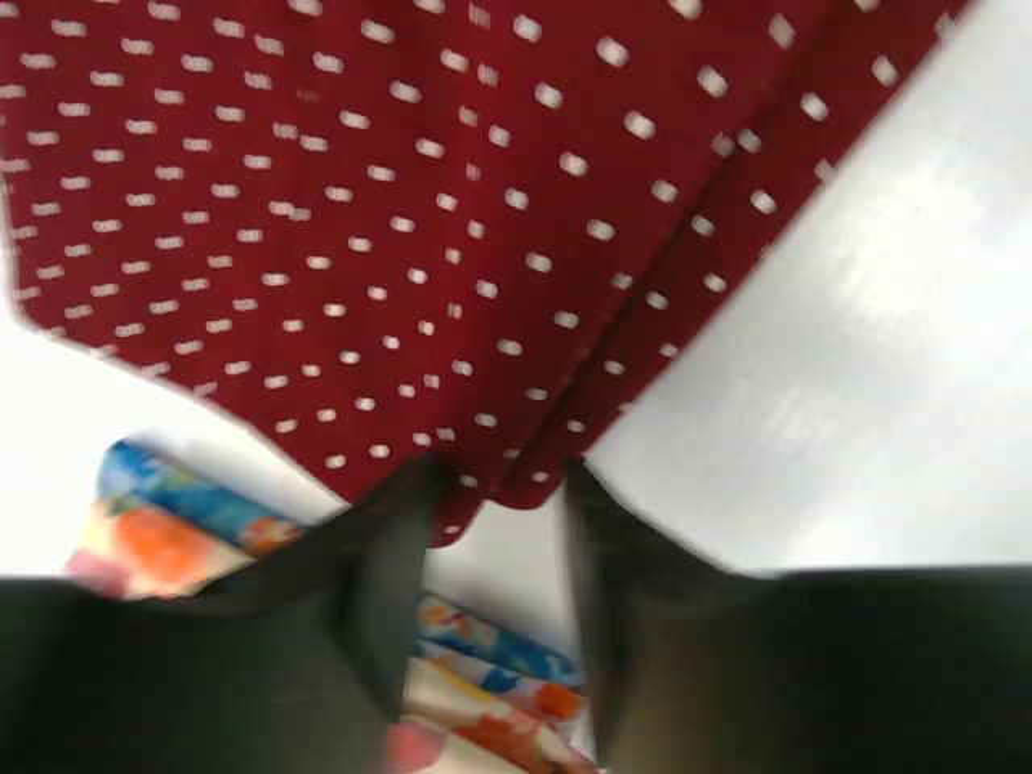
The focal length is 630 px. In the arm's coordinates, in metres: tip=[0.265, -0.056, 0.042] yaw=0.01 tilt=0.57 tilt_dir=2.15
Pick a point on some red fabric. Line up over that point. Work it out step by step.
Red fabric: pixel (395, 226)
Spot straight below the gripper: (511, 444)
Gap right in the picture ≈ -0.029 m
Gap up in the picture ≈ 0.051 m
Picture right, in the arm's axes = (cos(yaw), sin(yaw)) = (cos(0.01), sin(0.01)) = (1.000, 0.010)
Picture up, in the arm's axes = (-sin(yaw), cos(yaw)) = (-0.010, 1.000)
Move = gap right · picture right + gap up · picture up = -0.029 · (1.000, 0.010) + 0.051 · (-0.010, 1.000) = (-0.030, 0.051) m
Target = tip + move = (0.265, -0.056) + (-0.030, 0.051) = (0.235, -0.005) m
Distance to move = √((-0.030)² + 0.051²) = 0.059 m
Lined up already (within 0.02 m)? 0.059 ≥ 0.02, so no
